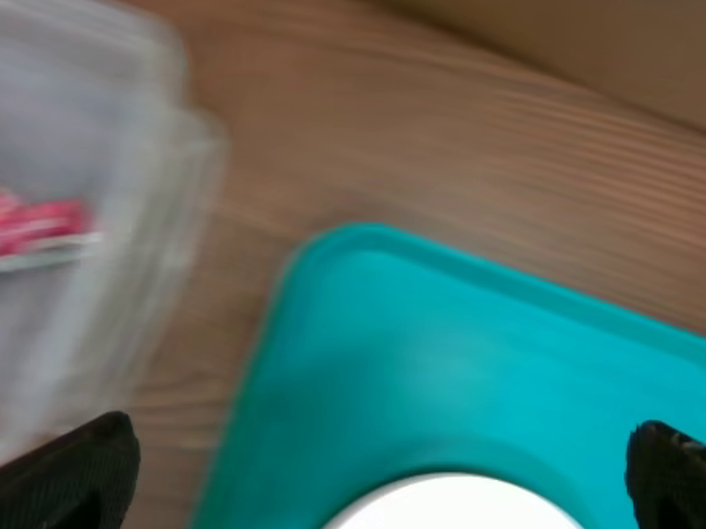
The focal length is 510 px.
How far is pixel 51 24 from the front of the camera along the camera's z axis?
0.248 metres

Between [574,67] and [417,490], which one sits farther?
[574,67]

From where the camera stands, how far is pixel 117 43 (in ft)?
0.769

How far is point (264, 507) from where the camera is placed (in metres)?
0.289

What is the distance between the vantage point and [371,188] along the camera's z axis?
322 millimetres

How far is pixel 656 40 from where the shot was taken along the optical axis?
0.272 metres

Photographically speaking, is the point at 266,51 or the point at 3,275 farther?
the point at 266,51

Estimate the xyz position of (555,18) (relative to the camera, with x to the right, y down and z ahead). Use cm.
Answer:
(11.7, -14.2, 28.7)

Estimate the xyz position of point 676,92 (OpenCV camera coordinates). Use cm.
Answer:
(20.3, -10.8, 30.7)

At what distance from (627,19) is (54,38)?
29.9 cm

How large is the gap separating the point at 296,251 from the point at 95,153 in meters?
0.133

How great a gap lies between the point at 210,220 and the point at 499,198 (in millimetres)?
180

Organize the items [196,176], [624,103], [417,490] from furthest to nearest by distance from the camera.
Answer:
[624,103] > [196,176] > [417,490]

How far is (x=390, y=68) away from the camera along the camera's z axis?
1.098 feet

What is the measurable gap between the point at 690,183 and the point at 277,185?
0.908ft

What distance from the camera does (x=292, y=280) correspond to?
29.9 centimetres

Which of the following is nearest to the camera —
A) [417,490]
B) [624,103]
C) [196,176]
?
[417,490]

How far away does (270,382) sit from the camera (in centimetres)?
29.8

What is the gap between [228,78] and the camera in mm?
328

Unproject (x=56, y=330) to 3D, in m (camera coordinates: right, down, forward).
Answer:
(-0.167, 0.037, 0.298)

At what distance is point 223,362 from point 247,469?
61 millimetres

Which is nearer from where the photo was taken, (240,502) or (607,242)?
(240,502)

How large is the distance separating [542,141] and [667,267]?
11.7 centimetres
